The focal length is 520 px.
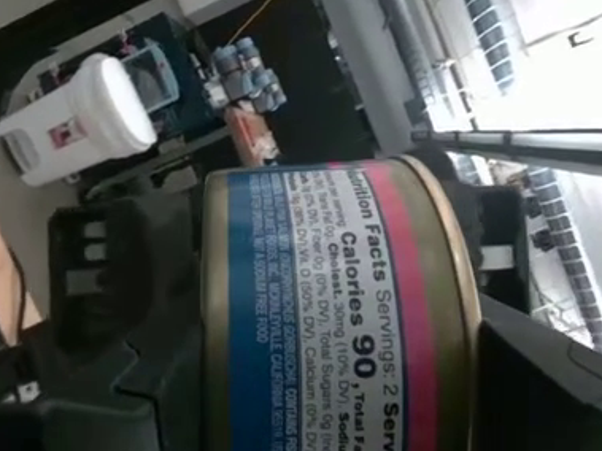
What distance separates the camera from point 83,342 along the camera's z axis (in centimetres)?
18.6

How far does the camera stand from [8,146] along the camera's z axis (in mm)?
2304

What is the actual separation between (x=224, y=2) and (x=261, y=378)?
5.53 metres

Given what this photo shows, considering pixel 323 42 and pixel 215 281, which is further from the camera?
pixel 323 42

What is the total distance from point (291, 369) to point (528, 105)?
4685mm

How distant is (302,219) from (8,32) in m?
0.62

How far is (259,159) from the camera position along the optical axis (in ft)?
9.61

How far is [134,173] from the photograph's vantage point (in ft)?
8.91

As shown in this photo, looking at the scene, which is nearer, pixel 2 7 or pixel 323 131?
pixel 2 7

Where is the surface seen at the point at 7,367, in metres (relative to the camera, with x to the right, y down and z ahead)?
(-0.385, 0.186, 0.658)

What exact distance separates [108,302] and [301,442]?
130 mm

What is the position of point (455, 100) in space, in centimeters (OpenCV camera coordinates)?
(138.6, -113.1, 467.2)

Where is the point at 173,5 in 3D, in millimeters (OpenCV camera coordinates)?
(-1310, -2259, 5125)

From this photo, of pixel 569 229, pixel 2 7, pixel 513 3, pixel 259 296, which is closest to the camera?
pixel 259 296

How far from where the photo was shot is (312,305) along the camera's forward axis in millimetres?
79

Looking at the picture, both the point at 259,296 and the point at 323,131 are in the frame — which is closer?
the point at 259,296

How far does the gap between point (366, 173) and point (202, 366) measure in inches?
1.88

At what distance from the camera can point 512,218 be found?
219mm

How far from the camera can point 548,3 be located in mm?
3838

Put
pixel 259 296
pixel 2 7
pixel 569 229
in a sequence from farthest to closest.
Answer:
pixel 569 229, pixel 2 7, pixel 259 296

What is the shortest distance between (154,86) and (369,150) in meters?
2.61

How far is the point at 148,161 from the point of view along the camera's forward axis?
8.993 ft

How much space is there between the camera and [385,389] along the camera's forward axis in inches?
3.17
